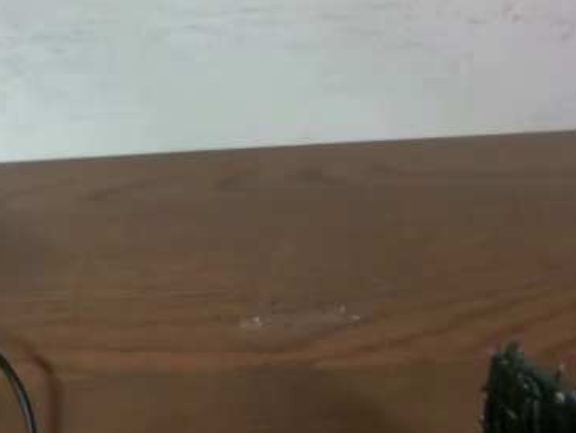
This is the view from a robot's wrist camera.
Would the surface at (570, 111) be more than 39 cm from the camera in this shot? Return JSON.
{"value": true}

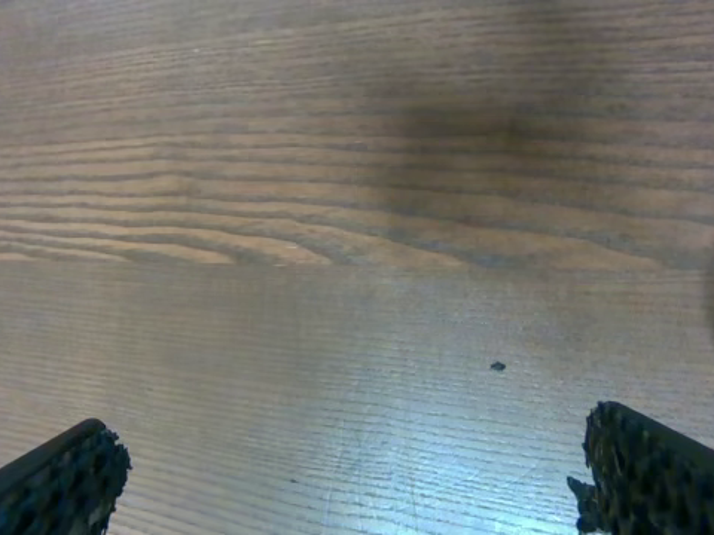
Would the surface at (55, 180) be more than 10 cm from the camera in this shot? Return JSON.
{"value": true}

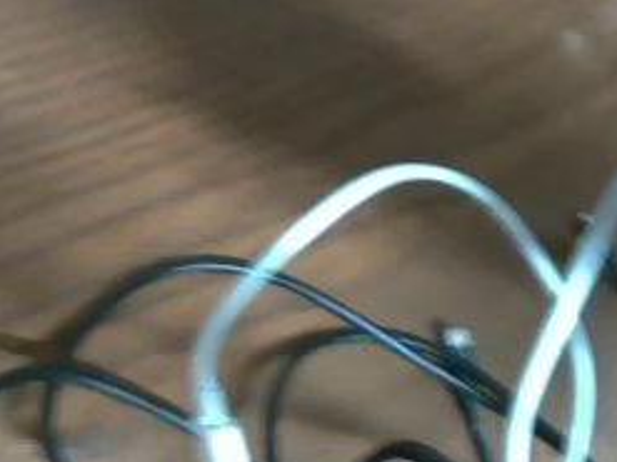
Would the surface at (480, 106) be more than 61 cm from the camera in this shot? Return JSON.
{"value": false}

